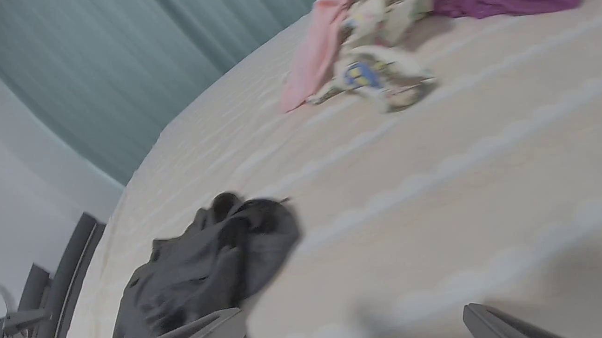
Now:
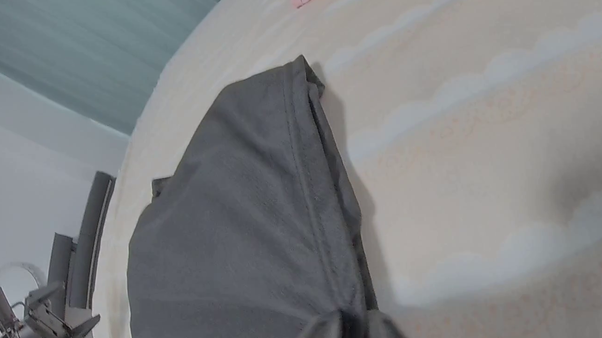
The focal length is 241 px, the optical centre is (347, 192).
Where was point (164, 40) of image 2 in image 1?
[168, 100]
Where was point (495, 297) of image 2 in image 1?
[387, 337]
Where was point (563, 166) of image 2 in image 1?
[436, 255]
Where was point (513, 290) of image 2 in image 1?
[398, 333]
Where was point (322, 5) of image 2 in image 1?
[304, 116]
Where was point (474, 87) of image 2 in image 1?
[389, 201]
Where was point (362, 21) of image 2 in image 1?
[329, 138]
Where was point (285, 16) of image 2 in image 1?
[276, 117]
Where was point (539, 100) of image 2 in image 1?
[428, 211]
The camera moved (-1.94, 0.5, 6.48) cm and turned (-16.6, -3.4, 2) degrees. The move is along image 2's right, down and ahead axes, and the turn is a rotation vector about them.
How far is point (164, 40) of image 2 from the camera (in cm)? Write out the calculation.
Match in image 1: (168, 100)
Lens distortion: too large to triangulate
Estimated depth ≈ 123.9 cm
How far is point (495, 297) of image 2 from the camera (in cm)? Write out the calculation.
Match in image 1: (387, 337)
Lens distortion: too large to triangulate
Estimated depth ≈ 7.2 cm
